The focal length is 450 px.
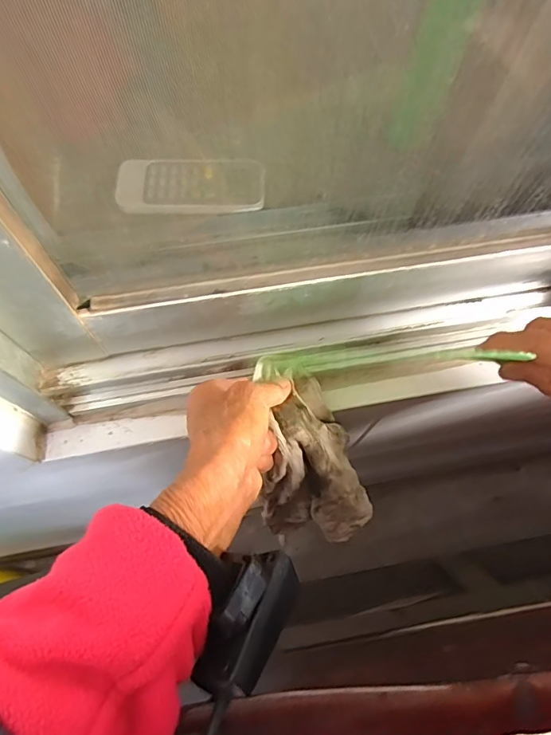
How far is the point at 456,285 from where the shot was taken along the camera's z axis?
36.7 centimetres

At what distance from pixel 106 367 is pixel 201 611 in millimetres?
217

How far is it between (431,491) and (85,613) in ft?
3.901

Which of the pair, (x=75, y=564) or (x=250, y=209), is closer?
(x=75, y=564)

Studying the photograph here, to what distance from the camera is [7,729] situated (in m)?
0.166

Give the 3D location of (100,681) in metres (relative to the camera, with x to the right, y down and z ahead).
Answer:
(-0.072, 0.129, 0.186)

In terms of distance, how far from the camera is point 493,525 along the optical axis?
1.354m

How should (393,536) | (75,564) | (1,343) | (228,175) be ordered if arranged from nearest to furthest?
(75,564) < (1,343) < (228,175) < (393,536)

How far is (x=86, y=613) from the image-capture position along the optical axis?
0.191 meters

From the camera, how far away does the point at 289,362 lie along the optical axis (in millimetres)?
362

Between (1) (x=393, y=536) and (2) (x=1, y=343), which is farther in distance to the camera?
(1) (x=393, y=536)

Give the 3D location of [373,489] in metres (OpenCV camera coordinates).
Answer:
(0.267, 0.331, 1.231)

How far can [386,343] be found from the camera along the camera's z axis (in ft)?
1.241

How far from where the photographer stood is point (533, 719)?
0.190 metres

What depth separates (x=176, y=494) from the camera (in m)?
0.238

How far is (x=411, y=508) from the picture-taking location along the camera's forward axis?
1.230 m

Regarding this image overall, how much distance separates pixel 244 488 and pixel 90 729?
123mm

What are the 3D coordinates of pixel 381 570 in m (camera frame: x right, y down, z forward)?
(0.245, 0.471, 1.055)

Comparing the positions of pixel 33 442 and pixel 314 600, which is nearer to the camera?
pixel 33 442

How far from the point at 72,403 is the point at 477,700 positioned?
313 mm

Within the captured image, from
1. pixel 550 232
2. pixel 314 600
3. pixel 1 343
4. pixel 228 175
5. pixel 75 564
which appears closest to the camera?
pixel 75 564

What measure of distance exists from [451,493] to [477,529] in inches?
8.28

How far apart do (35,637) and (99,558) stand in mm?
36
